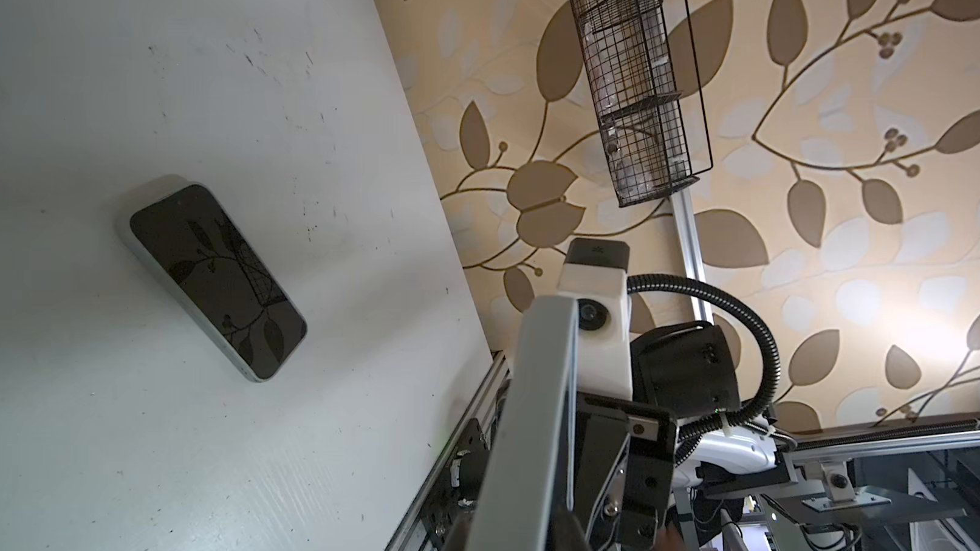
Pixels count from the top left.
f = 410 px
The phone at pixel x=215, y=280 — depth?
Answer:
31.9 centimetres
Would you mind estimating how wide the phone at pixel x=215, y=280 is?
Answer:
7.0 centimetres
